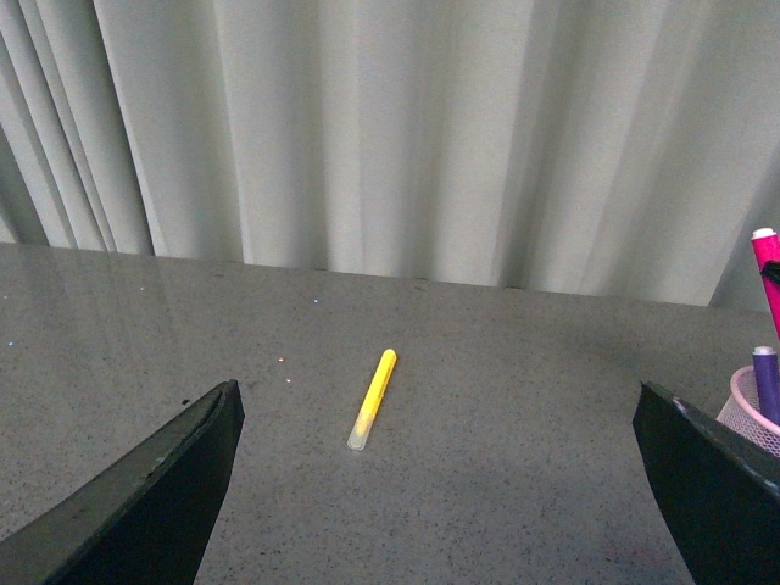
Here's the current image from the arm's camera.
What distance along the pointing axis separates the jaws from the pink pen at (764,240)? 21.6 centimetres
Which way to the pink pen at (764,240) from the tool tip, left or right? right
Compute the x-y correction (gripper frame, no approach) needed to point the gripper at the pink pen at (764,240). 23.7 centimetres to the right and 5.5 centimetres down
